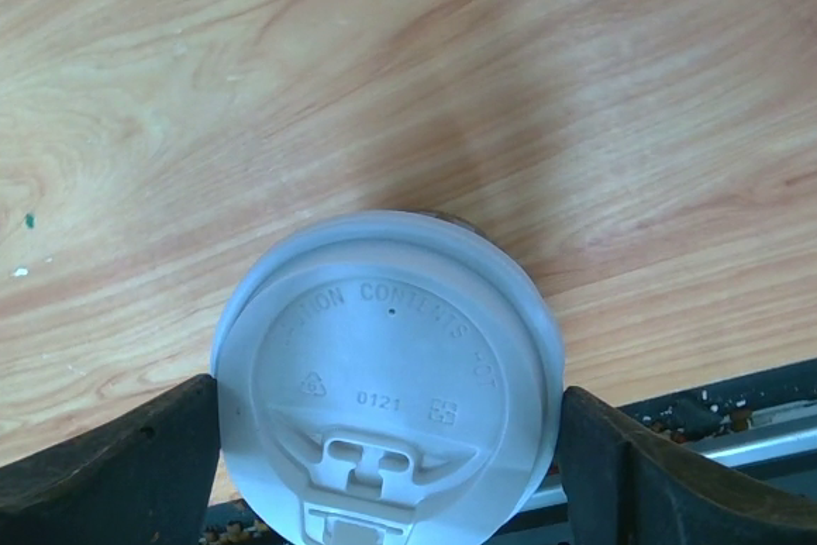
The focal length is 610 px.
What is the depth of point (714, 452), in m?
0.26
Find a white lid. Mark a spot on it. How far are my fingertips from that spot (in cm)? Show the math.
Where the fingertips would meet: pixel (388, 391), depth ≈ 14.9 cm
White lid: pixel (386, 355), depth ≈ 13.2 cm
Forward = object depth - fingertip depth = 13.2 - 14.9 = -1.7 cm
Right of the fingertips ≈ 0.0 cm
Down from the fingertips ≈ -1.0 cm
Distance = √(forward² + right² + down²) = √((-1.7)² + 0.0² + (-1.0)²) = 2.0 cm
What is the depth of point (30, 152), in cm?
23.0
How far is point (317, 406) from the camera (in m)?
0.14
